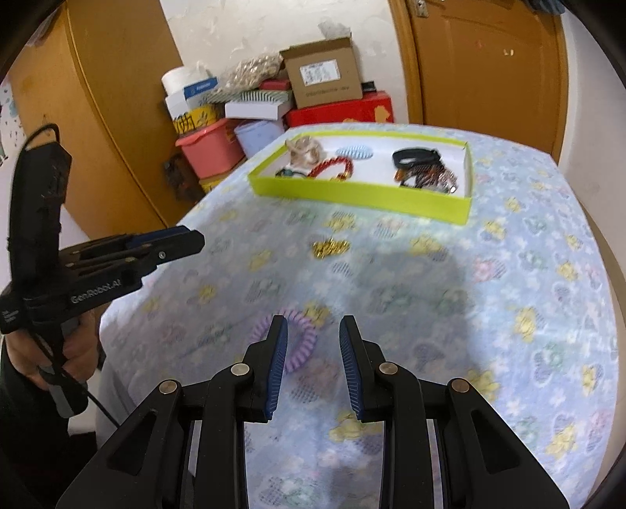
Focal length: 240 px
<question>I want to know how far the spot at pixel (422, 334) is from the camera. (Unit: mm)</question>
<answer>The distance from the camera to the spot at pixel (422, 334) comes out to 150 millimeters.</answer>
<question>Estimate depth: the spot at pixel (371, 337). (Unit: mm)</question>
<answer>Relative to the camera, the spot at pixel (371, 337) sits at a depth of 160 millimeters.</answer>
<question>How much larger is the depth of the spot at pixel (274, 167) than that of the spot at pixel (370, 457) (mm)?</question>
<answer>The front-to-back separation from the spot at pixel (370, 457) back to the spot at pixel (274, 167) is 244 millimeters.</answer>
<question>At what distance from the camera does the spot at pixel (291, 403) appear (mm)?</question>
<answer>The spot at pixel (291, 403) has a depth from the camera of 141 millimeters.</answer>
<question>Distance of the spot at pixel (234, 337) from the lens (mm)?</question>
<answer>The range from the camera to the spot at pixel (234, 337) is 185 millimeters.</answer>
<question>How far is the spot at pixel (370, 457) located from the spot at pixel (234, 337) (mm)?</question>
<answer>Between the spot at pixel (370, 457) and the spot at pixel (234, 337), the distance is 138 millimeters.</answer>
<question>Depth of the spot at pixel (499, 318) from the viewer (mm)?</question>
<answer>The estimated depth of the spot at pixel (499, 318) from the camera is 137 millimeters.</answer>
